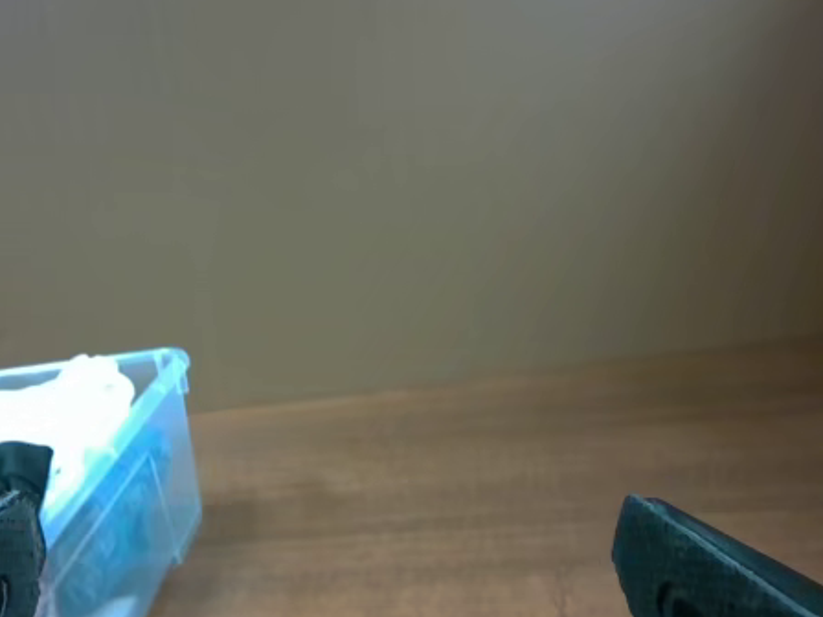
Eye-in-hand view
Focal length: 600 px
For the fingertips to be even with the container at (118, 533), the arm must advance 0.20m.
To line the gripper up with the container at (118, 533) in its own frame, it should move 0.14m left and 0.20m down.
